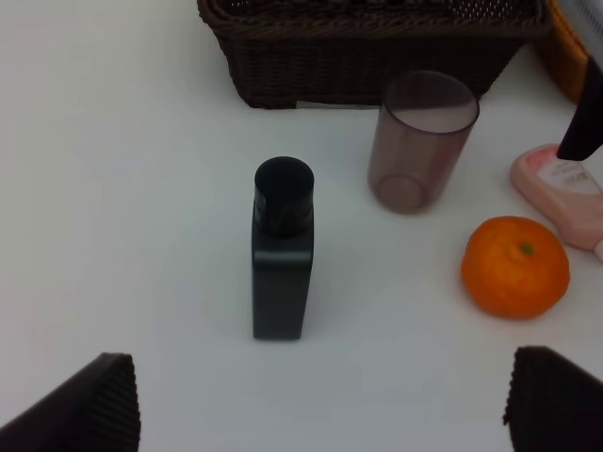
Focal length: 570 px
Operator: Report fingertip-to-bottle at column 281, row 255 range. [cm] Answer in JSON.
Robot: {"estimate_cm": 17.4}
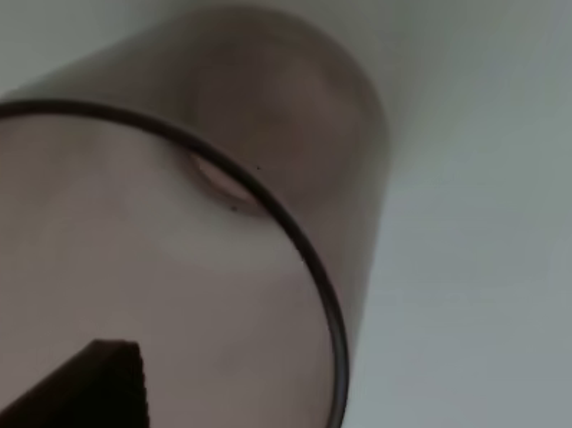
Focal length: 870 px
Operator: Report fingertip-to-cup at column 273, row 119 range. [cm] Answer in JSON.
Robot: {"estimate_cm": 6.5}
